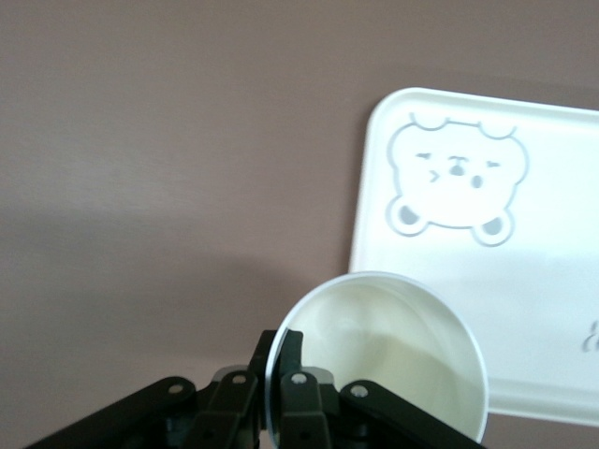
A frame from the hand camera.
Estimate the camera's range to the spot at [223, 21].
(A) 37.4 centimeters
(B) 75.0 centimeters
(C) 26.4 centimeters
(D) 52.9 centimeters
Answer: (C) 26.4 centimeters
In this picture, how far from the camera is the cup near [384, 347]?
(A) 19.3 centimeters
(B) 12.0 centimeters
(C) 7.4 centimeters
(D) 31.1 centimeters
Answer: (A) 19.3 centimeters
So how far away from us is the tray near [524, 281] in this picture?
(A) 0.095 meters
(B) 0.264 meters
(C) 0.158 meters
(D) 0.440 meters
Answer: (B) 0.264 meters
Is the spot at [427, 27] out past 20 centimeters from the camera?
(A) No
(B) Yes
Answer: (B) Yes
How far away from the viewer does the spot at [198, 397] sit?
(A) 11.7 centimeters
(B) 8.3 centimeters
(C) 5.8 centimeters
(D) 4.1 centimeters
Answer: (A) 11.7 centimeters
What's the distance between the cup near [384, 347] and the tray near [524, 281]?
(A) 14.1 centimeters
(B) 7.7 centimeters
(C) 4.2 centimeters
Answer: (A) 14.1 centimeters
